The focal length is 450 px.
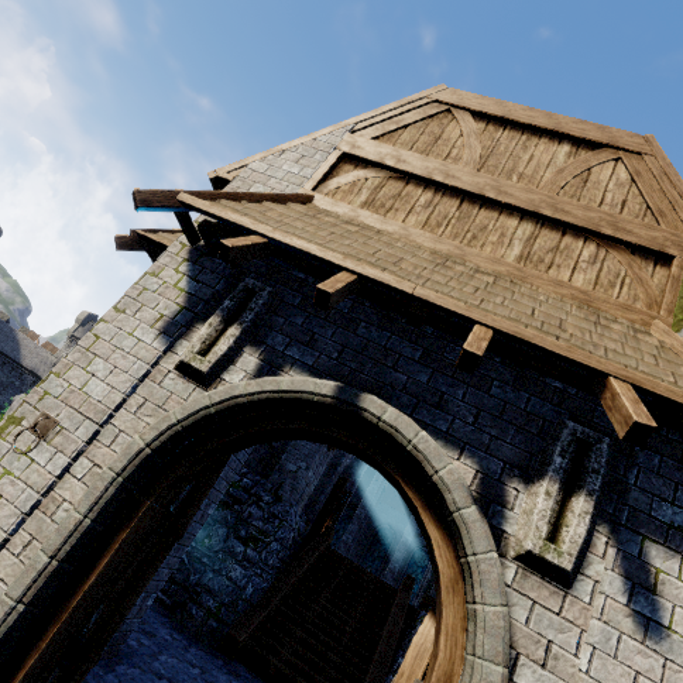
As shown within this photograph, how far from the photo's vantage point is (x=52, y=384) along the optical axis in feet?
15.3

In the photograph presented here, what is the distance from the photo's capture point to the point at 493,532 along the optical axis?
3.78 meters

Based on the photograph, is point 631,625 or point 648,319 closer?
point 631,625

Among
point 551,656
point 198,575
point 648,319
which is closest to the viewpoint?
point 551,656

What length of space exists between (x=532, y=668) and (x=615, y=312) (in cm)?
334

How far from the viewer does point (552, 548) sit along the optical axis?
11.8 feet

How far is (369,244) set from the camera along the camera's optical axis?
496 cm

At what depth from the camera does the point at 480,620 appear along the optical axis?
130 inches

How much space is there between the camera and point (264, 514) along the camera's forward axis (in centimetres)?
1169

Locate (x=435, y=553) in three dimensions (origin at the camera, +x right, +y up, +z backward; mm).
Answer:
(778, -1757, -3780)

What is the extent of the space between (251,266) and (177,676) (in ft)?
22.5

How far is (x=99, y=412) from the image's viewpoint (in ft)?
14.7

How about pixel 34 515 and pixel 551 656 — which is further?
pixel 34 515

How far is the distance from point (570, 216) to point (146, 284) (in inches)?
201

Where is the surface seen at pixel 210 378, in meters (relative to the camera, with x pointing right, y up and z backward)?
(-1.33, -0.37, -4.60)

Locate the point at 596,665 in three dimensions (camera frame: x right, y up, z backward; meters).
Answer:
(1.82, -2.30, -3.27)

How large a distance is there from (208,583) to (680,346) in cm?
1060

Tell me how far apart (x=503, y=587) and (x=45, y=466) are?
4.12m

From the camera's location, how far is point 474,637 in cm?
331

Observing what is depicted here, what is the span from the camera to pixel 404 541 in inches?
1043

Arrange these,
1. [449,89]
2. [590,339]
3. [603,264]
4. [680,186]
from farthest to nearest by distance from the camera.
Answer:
[449,89] > [680,186] > [603,264] > [590,339]

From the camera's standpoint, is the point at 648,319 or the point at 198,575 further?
the point at 198,575

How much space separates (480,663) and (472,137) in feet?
19.9
